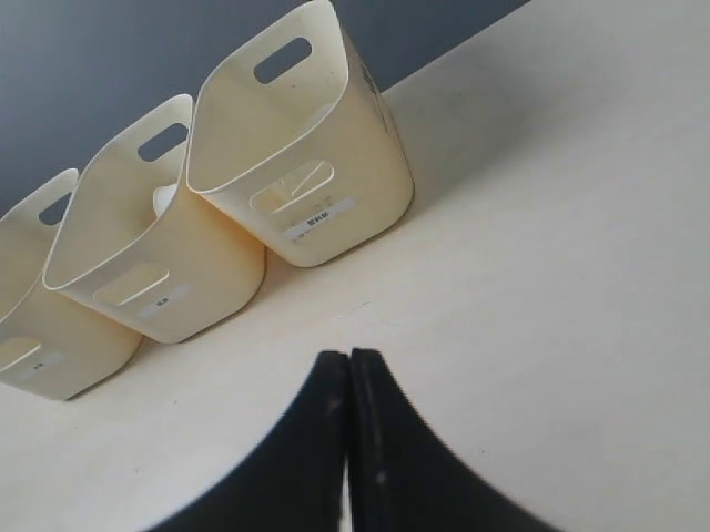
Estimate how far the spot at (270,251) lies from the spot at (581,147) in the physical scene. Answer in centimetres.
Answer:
34 centimetres
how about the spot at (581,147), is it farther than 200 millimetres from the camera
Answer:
yes
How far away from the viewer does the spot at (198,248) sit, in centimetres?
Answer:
51 centimetres
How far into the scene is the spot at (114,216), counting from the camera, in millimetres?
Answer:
661 millimetres
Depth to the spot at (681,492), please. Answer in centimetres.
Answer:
29 centimetres
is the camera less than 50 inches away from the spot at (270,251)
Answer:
yes
